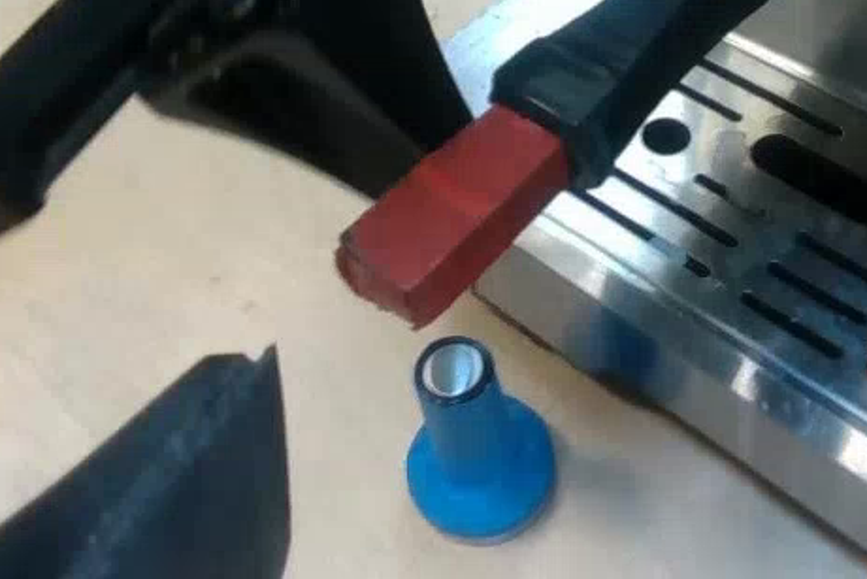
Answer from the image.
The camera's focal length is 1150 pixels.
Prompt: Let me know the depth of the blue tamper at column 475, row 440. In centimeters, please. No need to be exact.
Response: About 35 cm.

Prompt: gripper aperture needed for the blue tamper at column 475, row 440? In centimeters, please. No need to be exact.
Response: About 5 cm.

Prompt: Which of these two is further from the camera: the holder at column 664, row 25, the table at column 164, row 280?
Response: The table.

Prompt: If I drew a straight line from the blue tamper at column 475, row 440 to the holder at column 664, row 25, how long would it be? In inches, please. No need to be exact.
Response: About 6 in.

